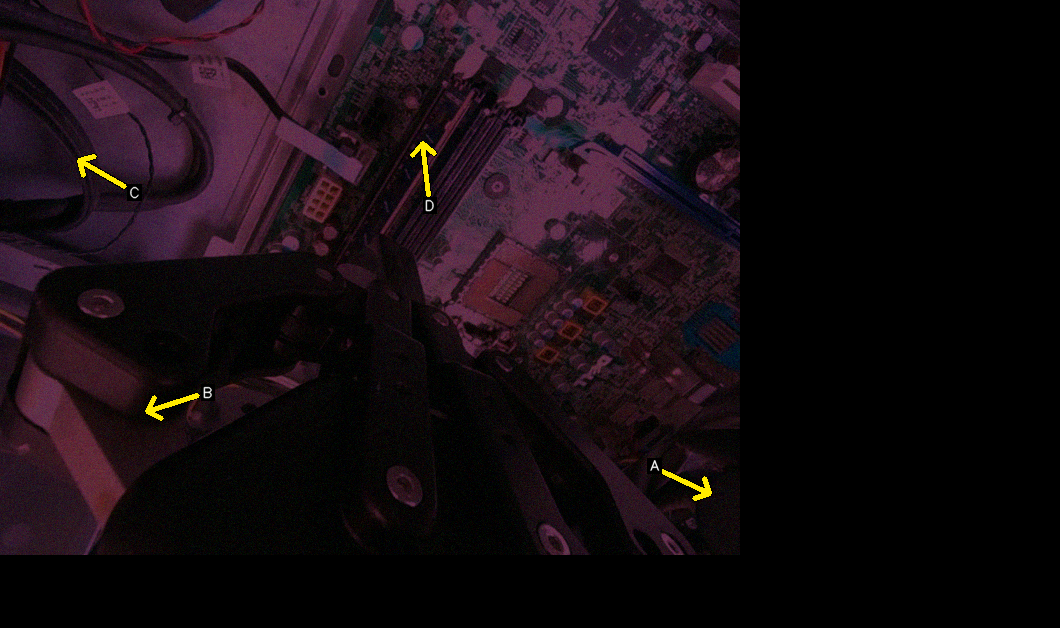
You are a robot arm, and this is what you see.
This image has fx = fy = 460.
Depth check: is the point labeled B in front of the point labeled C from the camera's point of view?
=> yes
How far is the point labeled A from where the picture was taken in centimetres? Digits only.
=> 20.0
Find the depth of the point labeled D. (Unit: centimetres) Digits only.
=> 17.1
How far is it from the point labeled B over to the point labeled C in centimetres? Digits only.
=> 14.4
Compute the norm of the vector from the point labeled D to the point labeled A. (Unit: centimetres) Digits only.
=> 19.7
